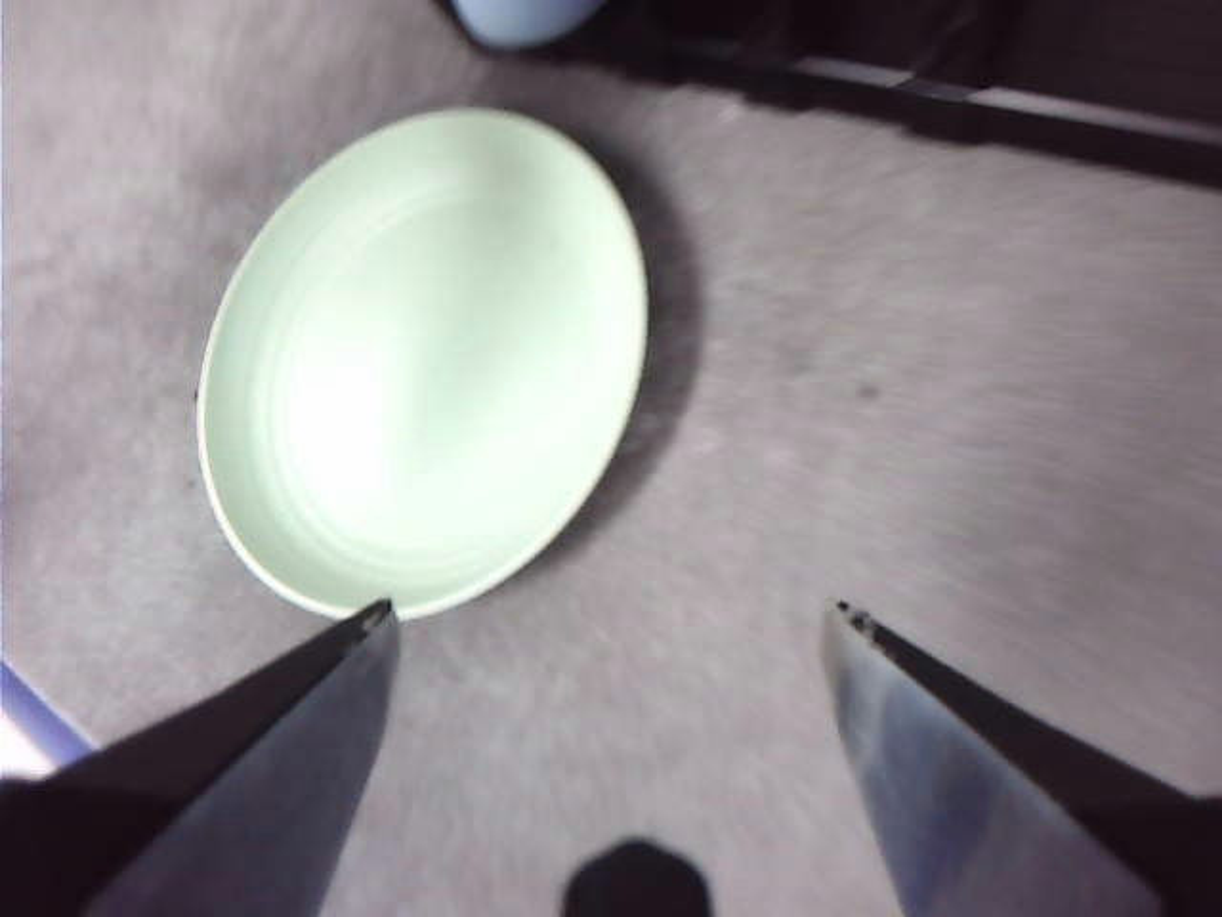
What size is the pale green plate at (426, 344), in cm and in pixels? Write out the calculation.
Physical size ~ 19.5 cm
Opposite edges: (303, 604), (542, 127)
Size in the image = sqrt((542 - 303)**2 + (604 - 127)**2) = 534 px
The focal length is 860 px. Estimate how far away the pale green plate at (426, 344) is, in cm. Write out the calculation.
Distance = focal length * physical size / size in the image = 860 * 19.5 / 534 = 31.4 cm
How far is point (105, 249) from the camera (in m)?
0.444
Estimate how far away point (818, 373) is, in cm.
28.4
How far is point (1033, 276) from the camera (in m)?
0.265
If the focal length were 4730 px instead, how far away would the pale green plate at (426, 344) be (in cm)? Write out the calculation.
Distance = focal length * physical size / size in the image = 4730 * 19.5 / 534 = 172.7 cm
